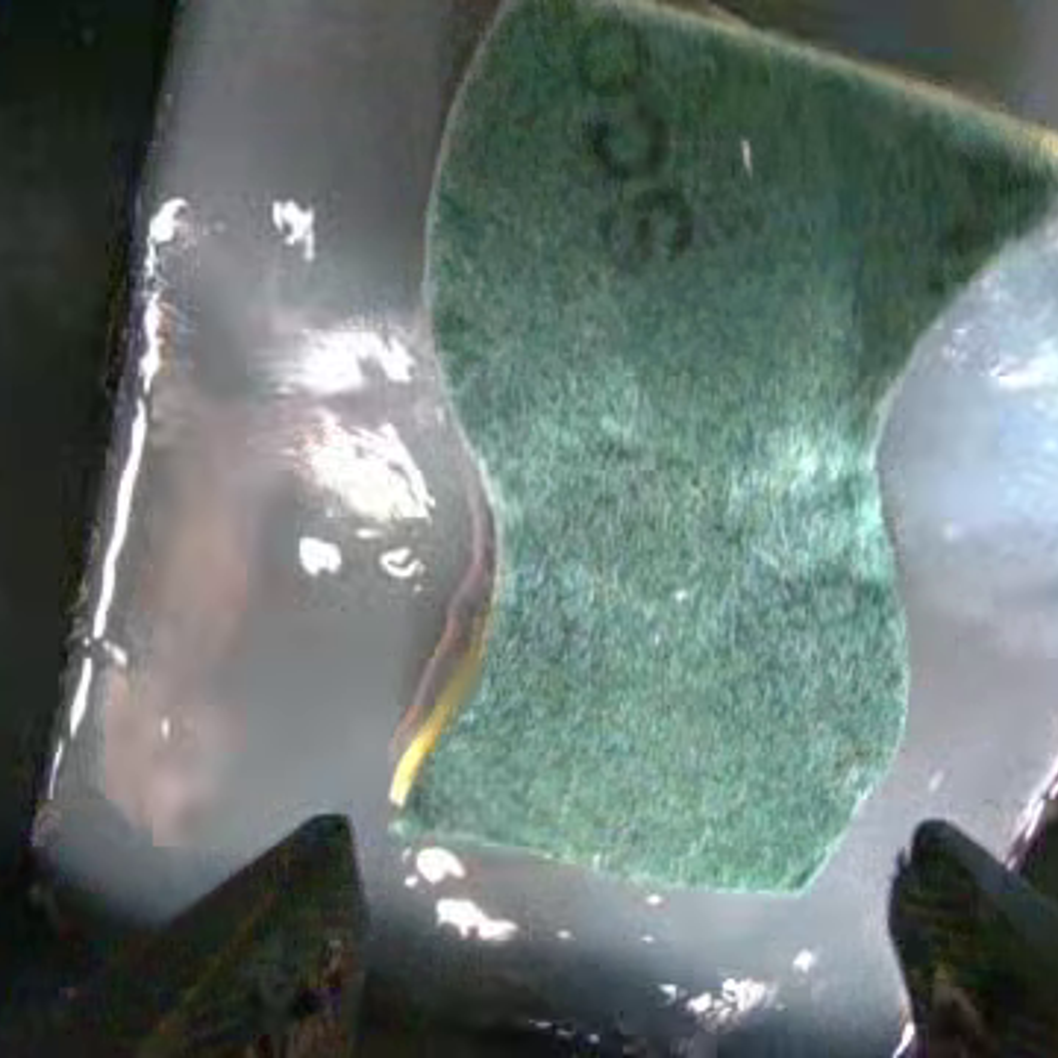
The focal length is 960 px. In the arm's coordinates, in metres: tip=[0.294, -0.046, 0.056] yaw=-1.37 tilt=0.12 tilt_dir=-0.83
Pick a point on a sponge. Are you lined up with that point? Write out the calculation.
Sponge: pixel (683, 442)
Where the gripper would land: (592, 648)
Offset right in the image ≈ 0.012 m
Offset up in the image ≈ 0.030 m
Image right, in the arm's axes = (cos(yaw), sin(yaw)) = (cos(-1.37), sin(-1.37)) = (0.199, -0.980)
Image up, in the arm's axes = (-sin(yaw), cos(yaw)) = (0.980, 0.199)
Move = offset right × image right + offset up × image up = 0.012 × (0.199, -0.980) + 0.030 × (0.980, 0.199) = (0.032, -0.006) m
Goal = tip + move = (0.294, -0.046) + (0.032, -0.006) = (0.326, -0.052) m
Distance to move = √(0.032² + (-0.006)²) = 0.033 m
Lined up (within 0.02 m)? 0.033 ≥ 0.02, so no
